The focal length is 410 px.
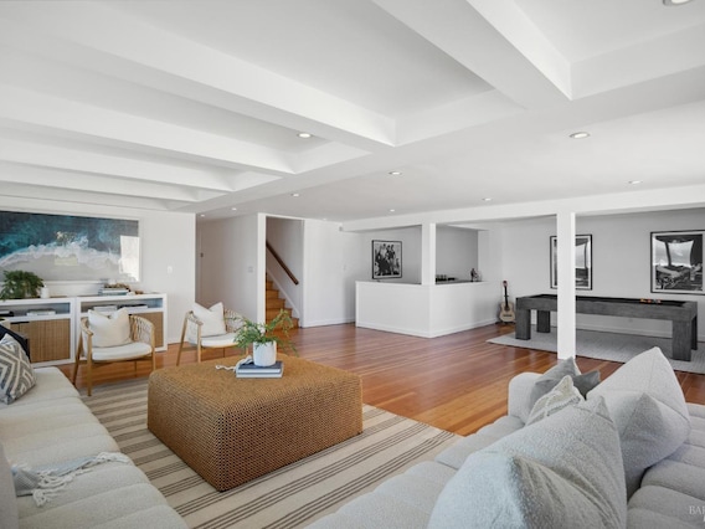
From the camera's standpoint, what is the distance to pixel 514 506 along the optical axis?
778mm

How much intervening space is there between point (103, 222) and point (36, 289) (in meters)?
1.25

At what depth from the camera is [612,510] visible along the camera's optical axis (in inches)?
39.5

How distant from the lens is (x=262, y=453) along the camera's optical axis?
8.26 feet

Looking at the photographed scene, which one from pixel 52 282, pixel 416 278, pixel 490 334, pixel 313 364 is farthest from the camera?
pixel 416 278

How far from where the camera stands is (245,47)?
207cm

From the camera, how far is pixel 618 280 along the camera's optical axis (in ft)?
27.2

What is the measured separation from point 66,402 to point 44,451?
2.58ft

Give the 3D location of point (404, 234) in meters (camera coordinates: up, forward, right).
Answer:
(0.76, 10.30, 1.27)

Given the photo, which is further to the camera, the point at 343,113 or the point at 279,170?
the point at 279,170

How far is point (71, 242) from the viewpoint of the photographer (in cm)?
554

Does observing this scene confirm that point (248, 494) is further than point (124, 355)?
No

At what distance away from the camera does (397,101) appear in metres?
2.73

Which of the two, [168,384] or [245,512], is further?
[168,384]

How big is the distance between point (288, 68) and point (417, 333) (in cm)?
600

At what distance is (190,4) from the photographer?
1697mm

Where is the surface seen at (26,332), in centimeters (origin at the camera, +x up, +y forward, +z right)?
(-82, 481, -398)

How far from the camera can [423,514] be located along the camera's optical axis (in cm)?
146

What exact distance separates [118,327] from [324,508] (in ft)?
10.8

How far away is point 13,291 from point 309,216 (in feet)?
15.9

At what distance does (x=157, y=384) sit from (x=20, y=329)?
311 cm

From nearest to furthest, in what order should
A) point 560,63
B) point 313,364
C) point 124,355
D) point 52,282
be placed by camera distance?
point 560,63
point 313,364
point 124,355
point 52,282

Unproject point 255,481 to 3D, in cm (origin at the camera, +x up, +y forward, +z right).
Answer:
(-132, 247, -60)
